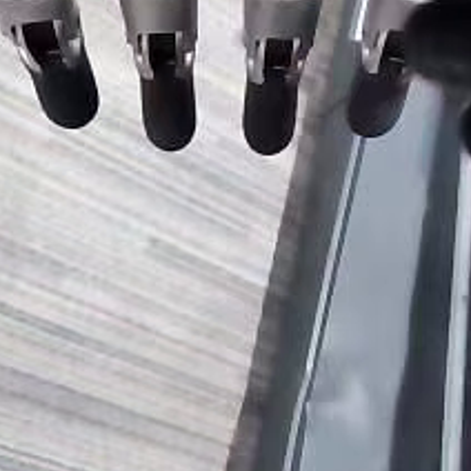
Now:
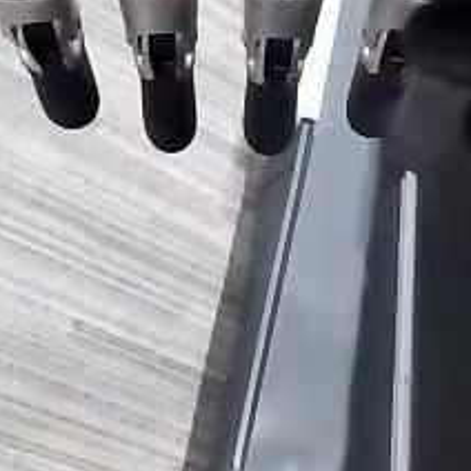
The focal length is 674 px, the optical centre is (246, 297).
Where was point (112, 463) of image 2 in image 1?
[186, 369]
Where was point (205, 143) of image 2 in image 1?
hidden
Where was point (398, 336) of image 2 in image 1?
[456, 260]
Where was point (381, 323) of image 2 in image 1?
[440, 247]
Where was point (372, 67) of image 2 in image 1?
on the gripper
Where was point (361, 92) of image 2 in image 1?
on the gripper
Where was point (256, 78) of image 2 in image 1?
on the gripper
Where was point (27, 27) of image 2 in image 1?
on the gripper
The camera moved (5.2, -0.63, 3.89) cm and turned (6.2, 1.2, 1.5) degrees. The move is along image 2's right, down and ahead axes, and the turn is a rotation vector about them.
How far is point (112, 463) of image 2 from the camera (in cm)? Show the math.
Same point in image 1: (186, 369)
Lens distortion: small
Corrected for the turn = (186, 369) rotated by (-6.2, -1.2, -1.5) degrees = (173, 446)
Disparity in x = 173 - 112 = 61 px
Pixels from centre = 173 - 246 = -73 px
Depth = (focal length × move right - pixels from centre × move ahead) / disparity = (674 × 5.2 - (-73) × 3.89) / 61 = (3504.8 - (-283.97)) / 61 = 3788.77 / 61 = 62.1 cm
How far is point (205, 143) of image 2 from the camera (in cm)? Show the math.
Same point in image 1: hidden, so can't triangulate
Estimated depth ≈ 83.0 cm
